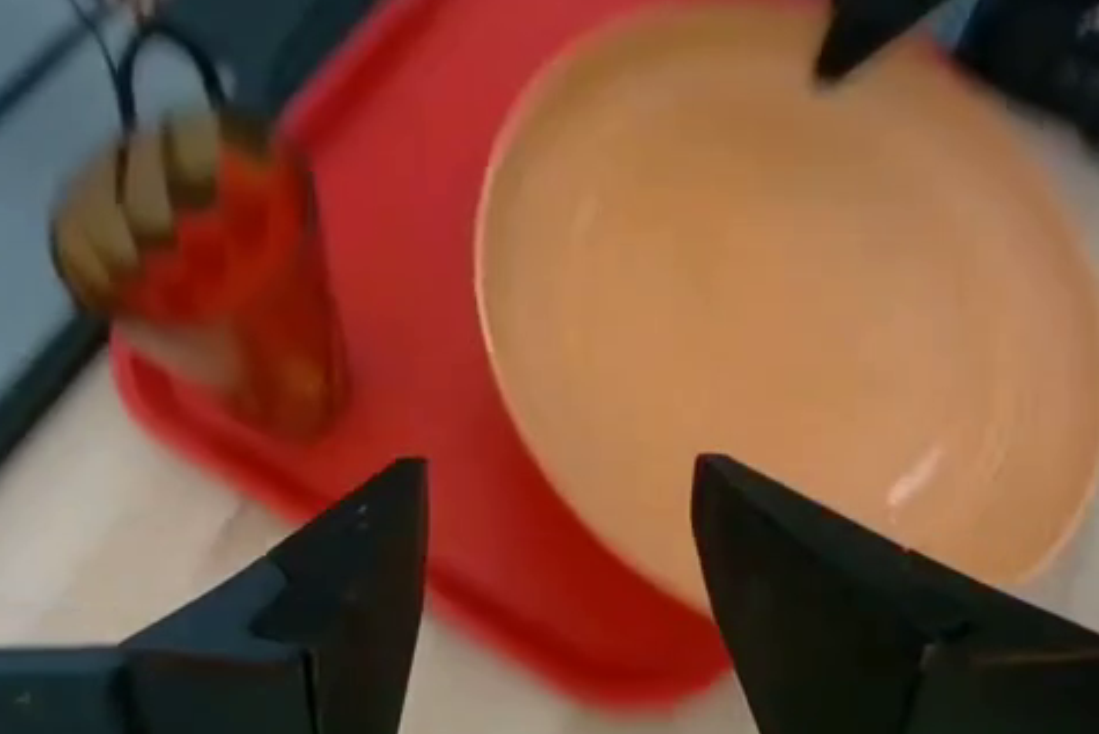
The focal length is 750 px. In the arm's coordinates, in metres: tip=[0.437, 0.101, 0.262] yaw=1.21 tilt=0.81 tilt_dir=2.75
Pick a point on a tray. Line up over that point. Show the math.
Tray: at (403, 105)
Spot straight below the gripper: (501, 662)
Offset right in the picture ≈ -0.058 m
Offset up in the picture ≈ 0.324 m
Picture right, in the arm's axes = (cos(yaw), sin(yaw)) = (cos(1.21), sin(1.21)) = (0.353, 0.936)
Picture up, in the arm's axes = (-sin(yaw), cos(yaw)) = (-0.936, 0.353)
Move = offset right × picture right + offset up × picture up = -0.058 × (0.353, 0.936) + 0.324 × (-0.936, 0.353) = (-0.324, 0.060) m
Goal = tip + move = (0.437, 0.101) + (-0.324, 0.060) = (0.113, 0.161) m
Distance to move = √((-0.324)² + 0.060²) = 0.330 m
Already lined up (within 0.02 m)? 0.330 ≥ 0.02, so no
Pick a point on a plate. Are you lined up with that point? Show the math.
Plate: at (790, 283)
Spot straight below the gripper: (501, 662)
Offset right in the picture ≈ 0.120 m
Offset up in the picture ≈ 0.140 m
Picture right, in the arm's axes = (cos(yaw), sin(yaw)) = (cos(1.21), sin(1.21)) = (0.353, 0.936)
Picture up, in the arm's axes = (-sin(yaw), cos(yaw)) = (-0.936, 0.353)
Move = offset right × picture right + offset up × picture up = 0.120 × (0.353, 0.936) + 0.140 × (-0.936, 0.353) = (-0.089, 0.162) m
Goal = tip + move = (0.437, 0.101) + (-0.089, 0.162) = (0.348, 0.263) m
Distance to move = √((-0.089)² + 0.162²) = 0.185 m
Lined up (within 0.02 m)? 0.185 ≥ 0.02, so no
